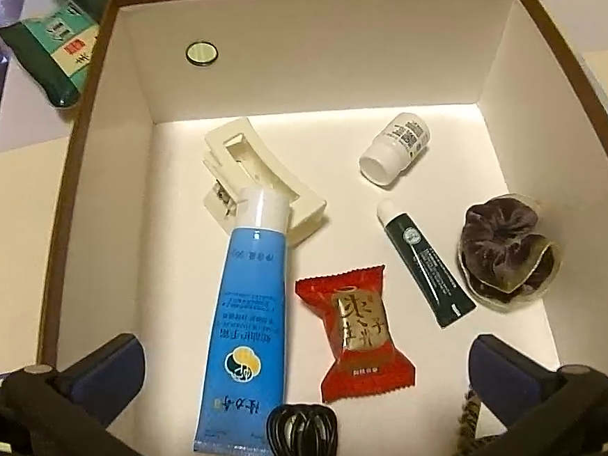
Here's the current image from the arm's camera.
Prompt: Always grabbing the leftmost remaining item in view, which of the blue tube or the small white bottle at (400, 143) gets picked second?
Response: the small white bottle

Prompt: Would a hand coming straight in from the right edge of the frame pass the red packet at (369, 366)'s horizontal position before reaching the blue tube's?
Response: yes

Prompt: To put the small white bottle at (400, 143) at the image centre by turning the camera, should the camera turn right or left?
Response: right

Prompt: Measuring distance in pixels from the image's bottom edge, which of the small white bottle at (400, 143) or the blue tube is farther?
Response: the small white bottle

